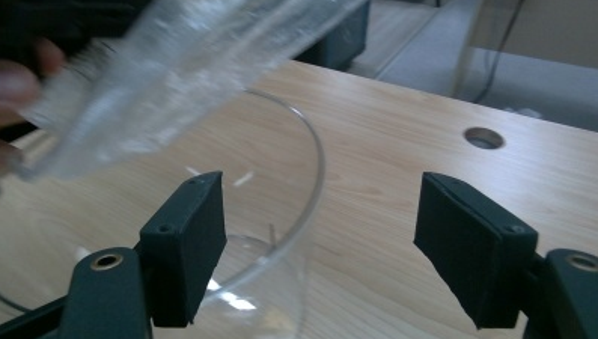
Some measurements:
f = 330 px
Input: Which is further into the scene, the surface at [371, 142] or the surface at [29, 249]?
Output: The surface at [371, 142]
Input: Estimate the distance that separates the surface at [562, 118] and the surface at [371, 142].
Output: 173.3 centimetres
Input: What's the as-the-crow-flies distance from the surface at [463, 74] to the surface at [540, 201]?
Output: 147.5 centimetres
